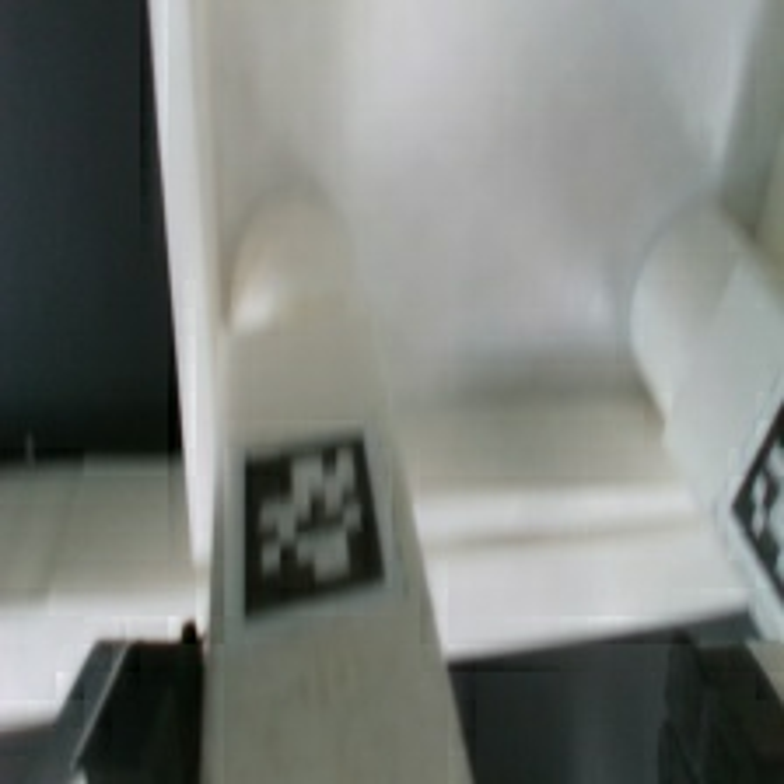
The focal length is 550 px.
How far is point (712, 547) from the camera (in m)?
0.173
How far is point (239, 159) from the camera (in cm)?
13.7
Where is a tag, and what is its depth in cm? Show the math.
Pixel: (316, 512)
Edges: (243, 532), (371, 514)
Apparent size = √((371 − 243)² + (532 − 514)²) = 129 px
Physical size ≈ 2.0 cm
Distance from the camera = focal length × physical size ÷ apparent size = 550 × 2.0 ÷ 129 = 8.5 cm
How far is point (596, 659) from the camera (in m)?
0.226
